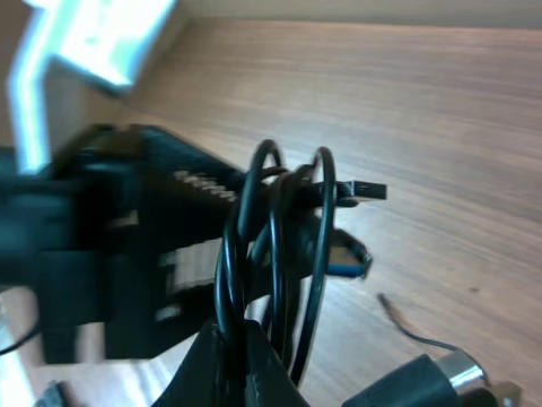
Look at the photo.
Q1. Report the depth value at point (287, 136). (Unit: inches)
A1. roughly 22.1in

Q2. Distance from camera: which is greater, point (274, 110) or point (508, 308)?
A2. point (274, 110)

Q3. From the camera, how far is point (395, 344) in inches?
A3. roughly 14.5in

